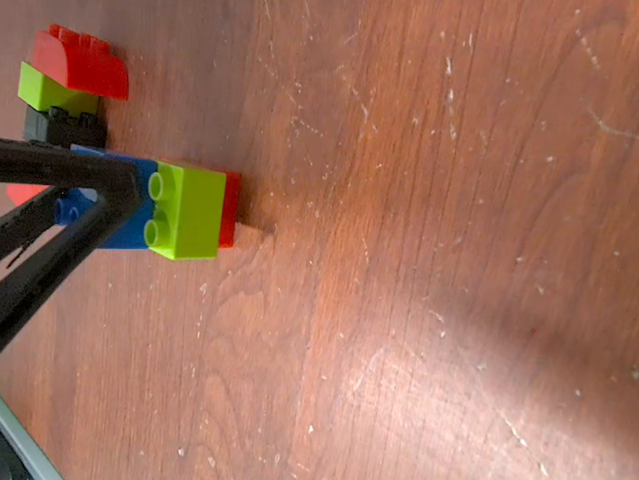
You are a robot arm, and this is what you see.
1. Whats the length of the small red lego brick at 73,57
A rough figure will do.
close to 5 cm
